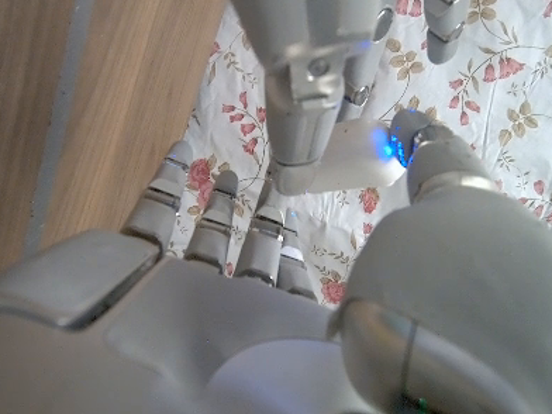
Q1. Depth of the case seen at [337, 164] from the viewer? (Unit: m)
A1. 0.134 m or so.

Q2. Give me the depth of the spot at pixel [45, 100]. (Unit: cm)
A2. Close to 25.7 cm.

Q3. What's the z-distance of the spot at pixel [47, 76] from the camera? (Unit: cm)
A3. 24.9 cm.

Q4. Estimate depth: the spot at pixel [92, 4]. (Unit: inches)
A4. Somewhere near 10.3 in.

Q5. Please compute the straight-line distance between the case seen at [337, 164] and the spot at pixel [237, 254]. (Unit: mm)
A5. Straight line: 479 mm.

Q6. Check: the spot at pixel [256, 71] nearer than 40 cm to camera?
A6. No

